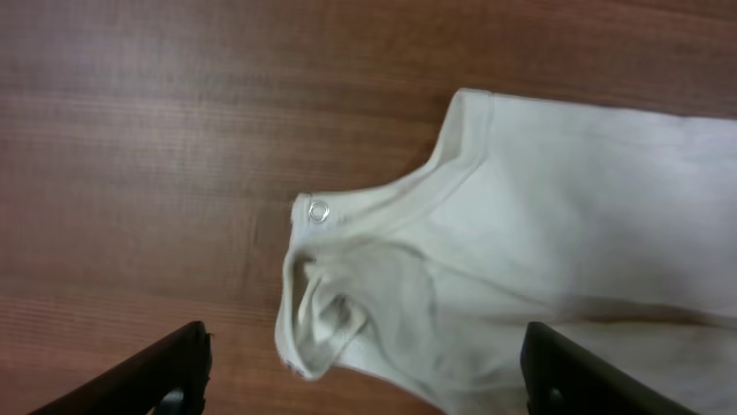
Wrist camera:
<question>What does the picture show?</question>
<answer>A pale, crumpled piece of fabric with a small round fastener lies on a brown wood-grain surface, with dark gripper tips at the bottom edge.</answer>
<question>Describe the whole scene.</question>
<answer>A whitish cloth, possibly a garment, lies partly bunched up on a brown wood-grain surface and runs out of view on the right. A small round snap or eyelet sits near one corner, and the fabric curls open below it. Two dark gripper tips reach in from the bottom, and the left side of the surface is bare.</answer>
<question>Is distance camera to the spot at (20, 69) smaller than 40 centimetres?</question>
<answer>Yes</answer>
<question>Give me the range from the camera to the spot at (564, 224). No need to be exact. Say it as you would aloud.</question>
<answer>Nineteen centimetres</answer>
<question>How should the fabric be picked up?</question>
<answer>Pinch a raised fold or edge gently between the gripper tips and lift slowly so it doesn't snag.</answer>
